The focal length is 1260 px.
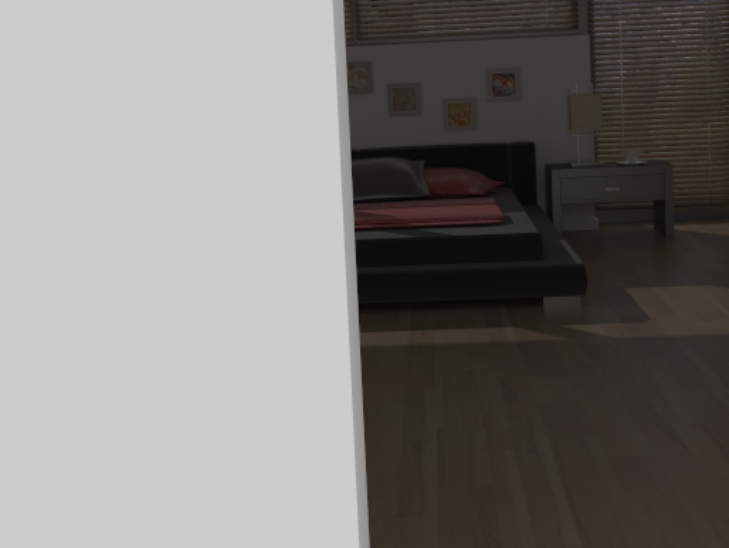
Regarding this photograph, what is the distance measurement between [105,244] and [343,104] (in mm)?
354

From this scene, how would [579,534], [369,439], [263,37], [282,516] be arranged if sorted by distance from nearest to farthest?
[263,37] → [282,516] → [579,534] → [369,439]

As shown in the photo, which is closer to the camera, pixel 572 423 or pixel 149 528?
pixel 149 528

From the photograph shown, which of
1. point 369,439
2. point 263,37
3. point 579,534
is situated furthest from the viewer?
point 369,439

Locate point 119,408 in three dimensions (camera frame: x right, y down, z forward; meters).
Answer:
(-0.31, 0.17, 1.59)

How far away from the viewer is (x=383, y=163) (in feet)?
23.4

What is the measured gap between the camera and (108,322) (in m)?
1.57

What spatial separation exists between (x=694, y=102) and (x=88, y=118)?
22.7 feet

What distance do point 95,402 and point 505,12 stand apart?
6.69 m

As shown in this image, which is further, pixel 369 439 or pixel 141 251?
pixel 369 439

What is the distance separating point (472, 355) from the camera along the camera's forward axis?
15.2 feet

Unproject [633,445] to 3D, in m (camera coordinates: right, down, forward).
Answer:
(0.74, 0.47, 3.51)

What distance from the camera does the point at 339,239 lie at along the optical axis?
1542mm

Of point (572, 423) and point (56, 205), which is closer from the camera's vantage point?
point (56, 205)

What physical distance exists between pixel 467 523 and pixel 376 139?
502 centimetres

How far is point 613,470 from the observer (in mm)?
3306

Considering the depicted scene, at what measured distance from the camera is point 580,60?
7.66m

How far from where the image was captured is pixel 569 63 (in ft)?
25.1

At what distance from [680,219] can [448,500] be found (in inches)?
211

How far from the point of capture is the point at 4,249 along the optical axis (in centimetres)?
157

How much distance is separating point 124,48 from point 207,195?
0.21 metres

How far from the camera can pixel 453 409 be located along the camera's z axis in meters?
3.95

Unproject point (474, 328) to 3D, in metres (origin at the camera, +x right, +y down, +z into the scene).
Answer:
(0.44, 0.22, 5.11)
